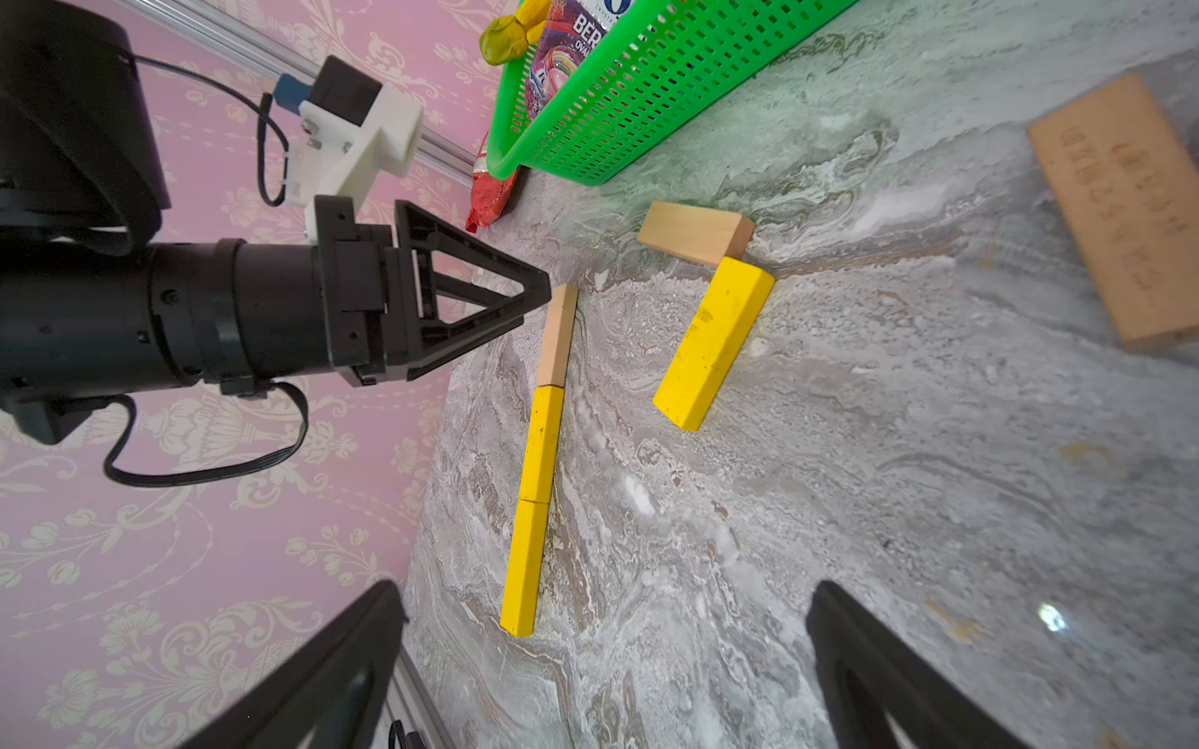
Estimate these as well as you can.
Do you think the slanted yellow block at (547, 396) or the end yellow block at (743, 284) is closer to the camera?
the end yellow block
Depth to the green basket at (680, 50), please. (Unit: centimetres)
25cm
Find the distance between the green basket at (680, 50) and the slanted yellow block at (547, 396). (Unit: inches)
10in
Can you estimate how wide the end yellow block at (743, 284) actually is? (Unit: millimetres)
31mm
